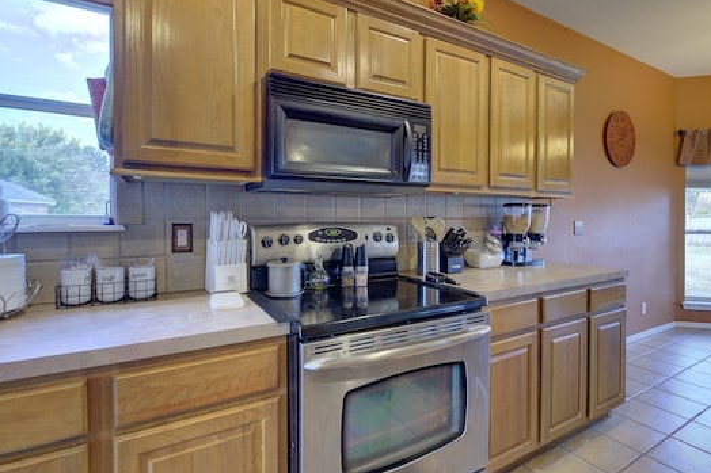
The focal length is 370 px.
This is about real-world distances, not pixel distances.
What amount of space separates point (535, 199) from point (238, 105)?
7.32ft

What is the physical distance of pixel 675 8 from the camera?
2.65 meters

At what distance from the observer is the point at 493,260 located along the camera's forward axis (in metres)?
2.26

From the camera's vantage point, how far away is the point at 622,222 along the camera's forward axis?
11.1 feet

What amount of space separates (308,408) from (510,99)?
1.96 meters

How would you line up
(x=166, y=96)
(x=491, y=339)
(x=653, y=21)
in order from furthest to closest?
(x=653, y=21) > (x=491, y=339) > (x=166, y=96)

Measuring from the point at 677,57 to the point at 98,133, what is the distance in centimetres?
478

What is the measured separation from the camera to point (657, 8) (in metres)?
2.65

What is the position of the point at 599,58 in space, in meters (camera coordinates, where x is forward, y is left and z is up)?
(3.17, -2.17, 1.58)

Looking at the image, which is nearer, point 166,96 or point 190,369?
point 190,369

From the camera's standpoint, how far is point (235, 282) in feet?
4.94

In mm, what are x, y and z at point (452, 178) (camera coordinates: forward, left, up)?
(1897, -509, 309)

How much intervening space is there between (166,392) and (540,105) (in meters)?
2.42

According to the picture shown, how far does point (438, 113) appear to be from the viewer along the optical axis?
72.2 inches

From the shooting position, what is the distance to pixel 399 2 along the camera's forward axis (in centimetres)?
162

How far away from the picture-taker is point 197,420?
3.42ft

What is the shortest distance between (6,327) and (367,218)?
1.46 m

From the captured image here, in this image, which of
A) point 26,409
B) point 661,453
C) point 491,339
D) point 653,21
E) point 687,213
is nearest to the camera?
point 26,409

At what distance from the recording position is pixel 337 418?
3.75 feet

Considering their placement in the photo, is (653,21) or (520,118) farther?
(653,21)

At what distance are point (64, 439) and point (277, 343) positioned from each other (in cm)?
54

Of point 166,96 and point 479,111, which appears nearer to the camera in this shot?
point 166,96

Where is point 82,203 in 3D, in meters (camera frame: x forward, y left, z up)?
(1.49, 1.11, 0.14)
